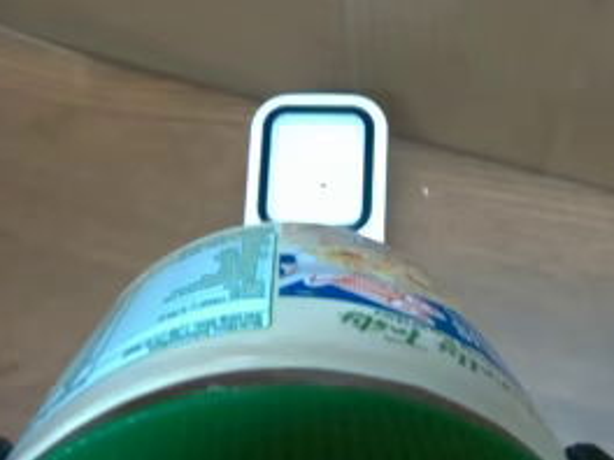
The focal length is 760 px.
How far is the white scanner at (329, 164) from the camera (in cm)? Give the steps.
Real span ≈ 8.7 cm
Edge pixels: (250, 159), (387, 168)
Span in pixels = √((387 − 250)² + (168 − 159)²) = 137 px
Distance = focal length × real span / span in pixels = 760 × 8.7 / 137 = 48.3 cm
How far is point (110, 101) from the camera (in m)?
0.625
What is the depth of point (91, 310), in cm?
53.6
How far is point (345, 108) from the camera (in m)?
0.483
